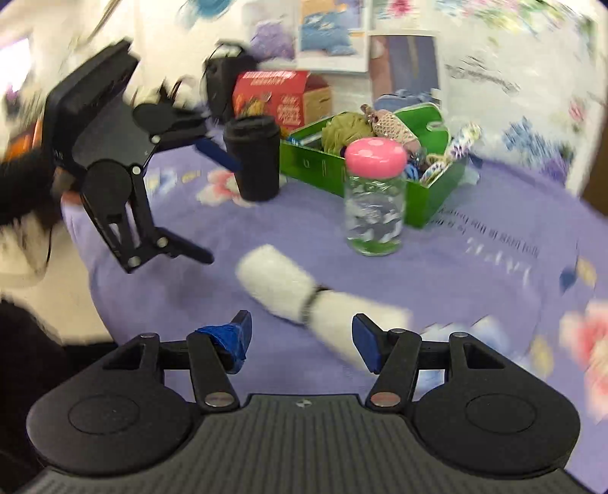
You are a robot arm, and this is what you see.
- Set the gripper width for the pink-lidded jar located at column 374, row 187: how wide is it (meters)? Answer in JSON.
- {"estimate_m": 0.064}
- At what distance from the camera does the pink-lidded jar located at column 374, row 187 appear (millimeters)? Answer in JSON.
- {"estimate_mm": 269}
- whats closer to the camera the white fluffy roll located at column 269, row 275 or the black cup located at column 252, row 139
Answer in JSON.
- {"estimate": "white fluffy roll"}
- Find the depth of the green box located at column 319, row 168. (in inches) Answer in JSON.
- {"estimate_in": 16.4}
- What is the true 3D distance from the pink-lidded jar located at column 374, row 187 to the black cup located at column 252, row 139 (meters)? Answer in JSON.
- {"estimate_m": 0.181}
